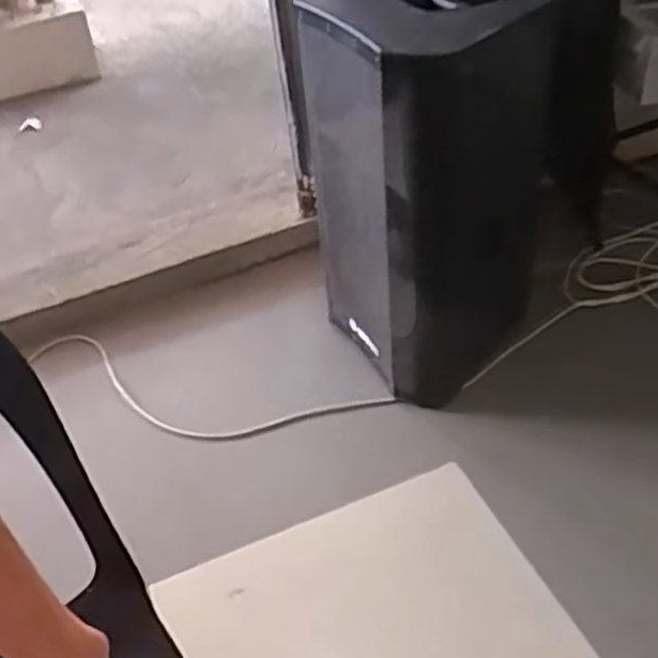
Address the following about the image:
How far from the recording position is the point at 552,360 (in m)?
1.534

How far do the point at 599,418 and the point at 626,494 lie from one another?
0.533 feet

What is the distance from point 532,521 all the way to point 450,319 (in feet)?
1.314

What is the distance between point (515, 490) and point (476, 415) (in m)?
0.164

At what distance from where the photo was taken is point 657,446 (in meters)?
1.386

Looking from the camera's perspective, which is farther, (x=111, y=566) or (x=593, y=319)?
(x=593, y=319)

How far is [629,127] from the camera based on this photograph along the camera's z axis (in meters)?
1.787

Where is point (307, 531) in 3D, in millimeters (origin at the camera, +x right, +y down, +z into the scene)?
(-38, 355, 1324)

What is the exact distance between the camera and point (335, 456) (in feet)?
4.840

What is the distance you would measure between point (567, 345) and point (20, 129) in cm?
192.7

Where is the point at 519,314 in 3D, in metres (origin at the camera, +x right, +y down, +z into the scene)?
(0.368, -0.028, 1.493)

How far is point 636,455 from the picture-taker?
1386 mm

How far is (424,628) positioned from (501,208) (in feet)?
2.323

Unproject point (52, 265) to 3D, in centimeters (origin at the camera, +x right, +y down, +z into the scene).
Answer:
(-70.2, -16.0, 193.2)

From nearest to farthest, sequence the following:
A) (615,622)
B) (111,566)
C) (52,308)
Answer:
(111,566), (615,622), (52,308)

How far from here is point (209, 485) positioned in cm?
150.5

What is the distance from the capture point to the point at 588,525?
1.324 metres

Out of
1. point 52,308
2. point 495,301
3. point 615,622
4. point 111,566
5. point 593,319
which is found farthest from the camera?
point 52,308

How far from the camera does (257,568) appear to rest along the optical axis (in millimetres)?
1276

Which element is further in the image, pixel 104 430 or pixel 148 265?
pixel 148 265

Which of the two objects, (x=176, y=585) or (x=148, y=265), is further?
(x=148, y=265)

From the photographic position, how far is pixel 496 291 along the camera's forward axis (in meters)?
1.448

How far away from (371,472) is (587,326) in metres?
0.550
